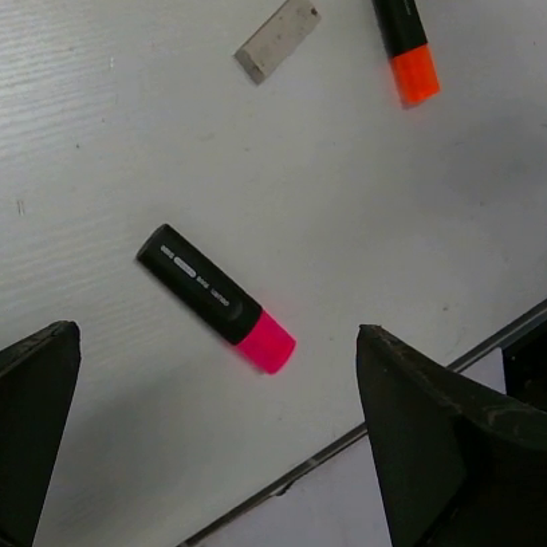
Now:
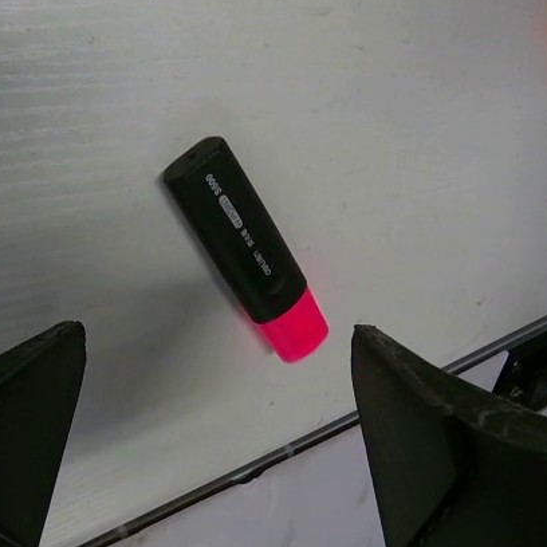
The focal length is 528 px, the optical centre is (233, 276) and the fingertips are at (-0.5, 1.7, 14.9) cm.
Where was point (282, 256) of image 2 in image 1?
[233, 289]
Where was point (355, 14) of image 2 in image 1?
[234, 131]
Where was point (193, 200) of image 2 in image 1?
[157, 264]
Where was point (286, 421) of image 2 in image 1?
[301, 435]
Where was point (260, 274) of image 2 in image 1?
[221, 305]
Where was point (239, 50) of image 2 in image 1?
[163, 171]
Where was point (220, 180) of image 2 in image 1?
[171, 247]
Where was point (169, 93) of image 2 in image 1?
[127, 206]
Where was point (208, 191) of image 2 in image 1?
[165, 257]
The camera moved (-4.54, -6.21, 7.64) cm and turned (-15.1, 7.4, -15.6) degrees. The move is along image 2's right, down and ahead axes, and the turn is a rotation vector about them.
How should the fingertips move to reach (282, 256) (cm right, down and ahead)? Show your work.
Match in image 1: (233, 289)
Lens distortion: small
Without the rotation = (233, 289) rotated by (15.1, -7.4, 15.6) degrees = (180, 138)
Disparity in y = 138 − 256 = -118 px
Pixels from centre = 138 − 276 = -138 px
Depth = (focal length × move down − pixels from centre × move ahead) / disparity = (528 × (-6.21) − (-138) × 7.64) / (-118) = (-3278.88 − (-1054.32)) / (-118) = -2224.56 / (-118) = 18.9 cm
Right of the camera = (x − centre x) × depth / focal length = (282 − 233) × 18.9 / 528 = 1.8 cm
Down from the camera = (y − centre y) × depth / focal length = (256 − 276) × 18.9 / 528 = -0.7 cm
From the fingertips = (right, down, depth) − fingertips = (1.8, -0.7, 18.9) − (-0.5, 1.7, 14.9) = (2.3, -2.4, 4.0) cm
Is that point where the fingertips would close? no
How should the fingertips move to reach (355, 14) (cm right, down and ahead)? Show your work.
Match in image 1: (234, 131)
Lens distortion: small
Without the rotation = (234, 131) rotated by (15.1, -7.4, 15.6) degrees = (226, -37)
Disparity in x = 226 − 355 = -129 px
Pixels from centre = 226 − 233 = -7 px
Depth = (focal length × move right − pixels from centre × move ahead) / disparity = (528 × (-4.54) − (-7) × 7.64) / (-129) = (-2397.12 − (-53.48)) / (-129) = -2343.64 / (-129) = 18.2 cm
Right of the camera = (x − centre x) × depth / focal length = (355 − 233) × 18.2 / 528 = 4.2 cm
Down from the camera = (y − centre y) × depth / focal length = (14 − 276) × 18.2 / 528 = -9.0 cm
From the fingertips = (right, down, depth) − fingertips = (4.2, -9.0, 18.2) − (-0.5, 1.7, 14.9) = (4.7, -10.7, 3.3) cm
Is that point where the fingertips would close? no
